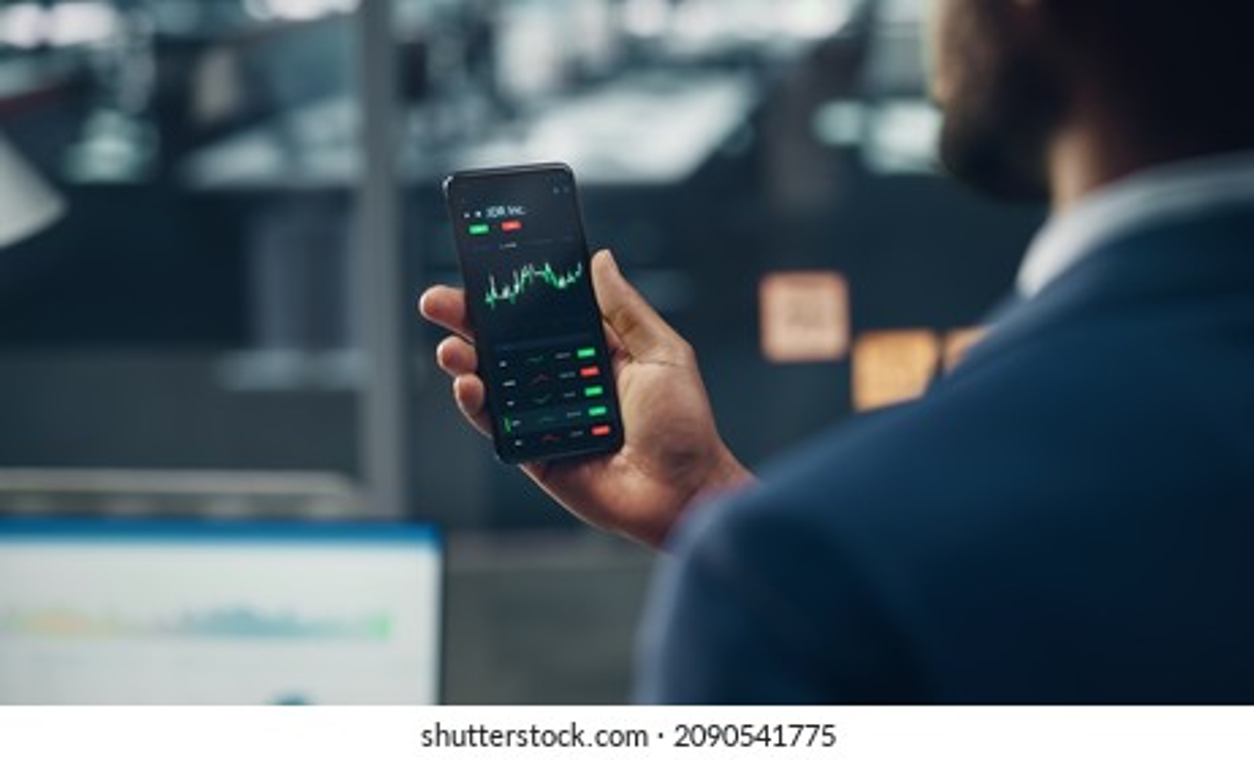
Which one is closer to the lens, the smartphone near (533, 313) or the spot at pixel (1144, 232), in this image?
the spot at pixel (1144, 232)
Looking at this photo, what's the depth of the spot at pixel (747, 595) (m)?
1.013 m
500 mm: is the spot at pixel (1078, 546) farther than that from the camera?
yes
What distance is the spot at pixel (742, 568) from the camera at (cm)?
101.5 cm
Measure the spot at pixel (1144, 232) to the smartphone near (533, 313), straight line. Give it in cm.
45.4 cm
